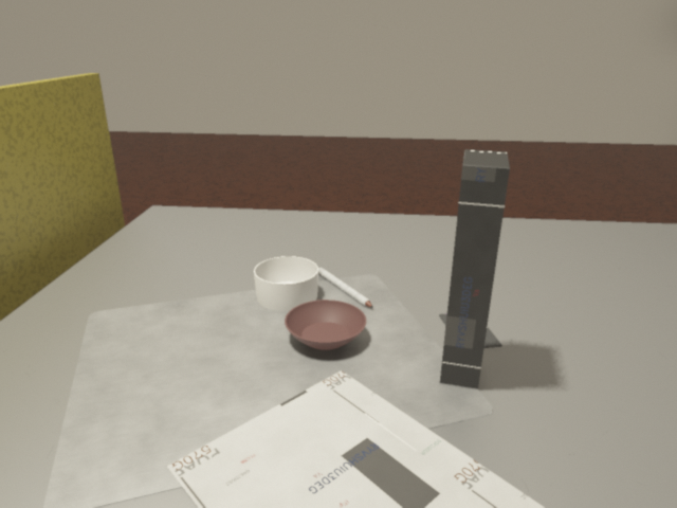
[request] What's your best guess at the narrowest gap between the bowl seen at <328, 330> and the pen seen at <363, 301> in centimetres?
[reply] 4.8
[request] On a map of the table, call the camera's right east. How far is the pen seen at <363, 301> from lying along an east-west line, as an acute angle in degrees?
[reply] 57
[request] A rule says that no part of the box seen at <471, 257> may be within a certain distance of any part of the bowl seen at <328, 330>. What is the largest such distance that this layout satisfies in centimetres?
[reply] 9.5
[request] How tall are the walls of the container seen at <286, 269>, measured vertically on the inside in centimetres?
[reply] 4.1
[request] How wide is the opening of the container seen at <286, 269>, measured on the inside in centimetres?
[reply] 8.8
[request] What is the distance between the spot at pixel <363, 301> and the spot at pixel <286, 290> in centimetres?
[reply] 11.0
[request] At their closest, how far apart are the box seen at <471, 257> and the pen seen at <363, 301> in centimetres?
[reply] 12.4
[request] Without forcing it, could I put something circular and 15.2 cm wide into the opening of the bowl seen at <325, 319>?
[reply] Nope
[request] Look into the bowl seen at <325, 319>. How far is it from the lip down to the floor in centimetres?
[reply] 2.2
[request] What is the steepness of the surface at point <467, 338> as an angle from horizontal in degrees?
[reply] 90
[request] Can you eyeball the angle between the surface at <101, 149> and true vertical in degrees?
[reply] 0
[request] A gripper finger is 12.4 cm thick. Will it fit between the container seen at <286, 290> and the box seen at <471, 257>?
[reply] Yep
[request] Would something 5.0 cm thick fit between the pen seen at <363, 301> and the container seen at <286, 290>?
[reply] Nope
